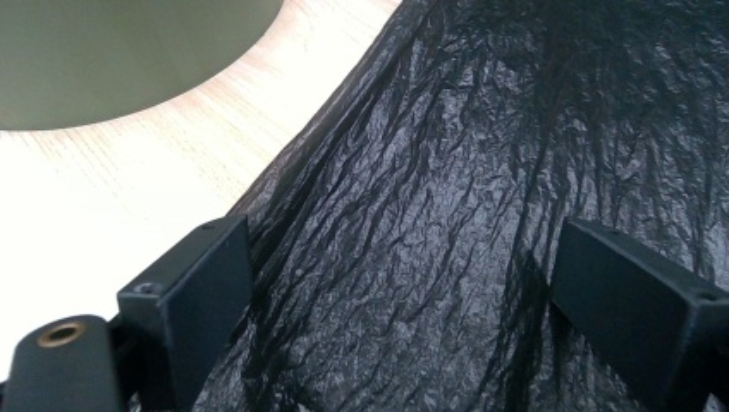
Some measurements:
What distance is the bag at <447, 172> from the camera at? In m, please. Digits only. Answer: 0.122
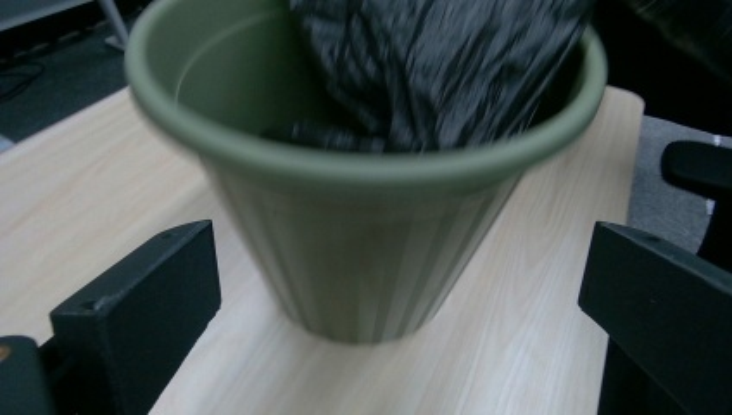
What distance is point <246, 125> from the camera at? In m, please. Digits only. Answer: 0.263
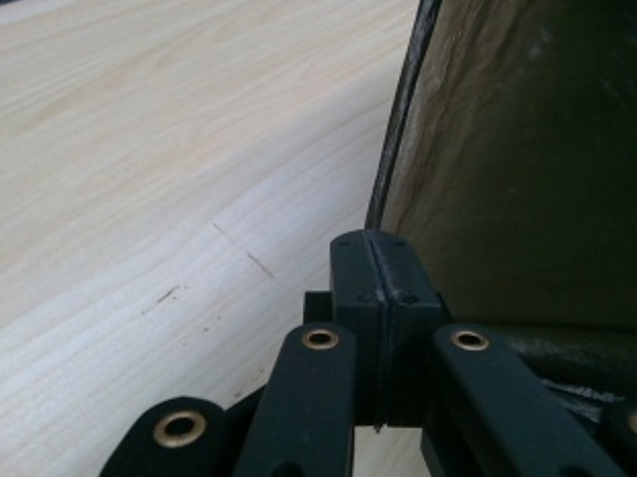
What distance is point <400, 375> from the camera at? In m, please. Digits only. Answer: 0.083
